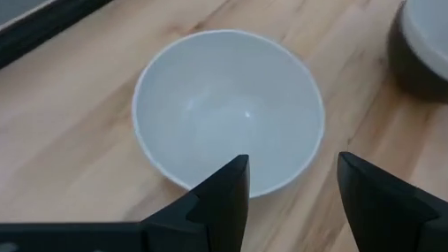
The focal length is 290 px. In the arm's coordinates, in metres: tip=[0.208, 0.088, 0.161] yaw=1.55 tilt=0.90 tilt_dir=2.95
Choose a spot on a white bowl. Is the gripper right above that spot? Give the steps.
White bowl: pixel (228, 109)
Where the gripper would land: (237, 232)
Error right in the picture ≈ -0.017 m
Error up in the picture ≈ 0.117 m
Picture right, in the arm's axes = (cos(yaw), sin(yaw)) = (cos(1.55), sin(1.55)) = (0.021, 1.000)
Picture up, in the arm's axes = (-sin(yaw), cos(yaw)) = (-1.000, 0.021)
Move = error right × picture right + error up × picture up = -0.017 × (0.021, 1.000) + 0.117 × (-1.000, 0.021) = (-0.117, -0.015) m
Target = tip + move = (0.208, 0.088) + (-0.117, -0.015) = (0.091, 0.073) m
Distance to move = √((-0.117)² + (-0.015)²) = 0.118 m
Lined up (within 0.02 m)? 0.118 ≥ 0.02, so no
